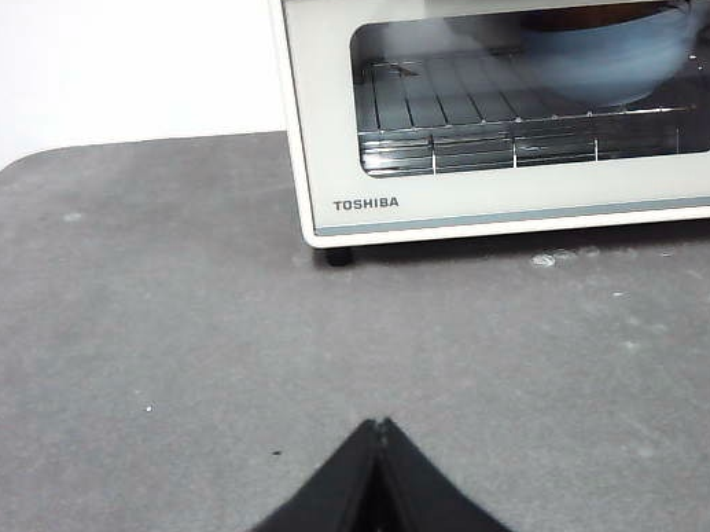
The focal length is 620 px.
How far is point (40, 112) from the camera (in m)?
0.69
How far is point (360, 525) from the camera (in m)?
0.10
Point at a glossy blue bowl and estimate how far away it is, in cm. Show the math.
Location: (609, 65)
Edge pixels: (532, 73), (690, 48)
Span in the image = sqrt((690 - 532)^2 + (73 - 48)^2) = 160 px
Physical span ≈ 8.8 cm
Distance from the camera = focal length * physical span / span in the image = 620 * 8.8 / 160 = 34.1 cm
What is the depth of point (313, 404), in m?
0.32
